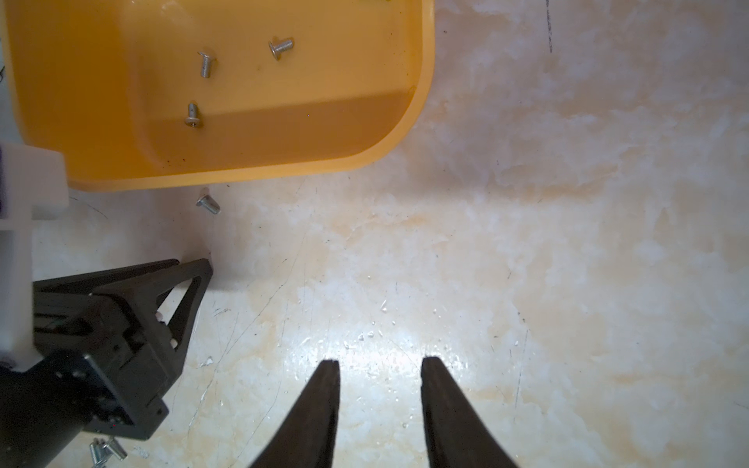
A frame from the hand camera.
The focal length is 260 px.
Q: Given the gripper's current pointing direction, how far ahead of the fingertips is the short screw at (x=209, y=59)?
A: 16.6 centimetres.
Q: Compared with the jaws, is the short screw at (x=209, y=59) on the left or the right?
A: Left.
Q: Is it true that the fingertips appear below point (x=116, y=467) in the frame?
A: No.
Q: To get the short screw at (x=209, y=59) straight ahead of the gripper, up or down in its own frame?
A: Up.
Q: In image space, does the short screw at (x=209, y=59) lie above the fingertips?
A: Yes.
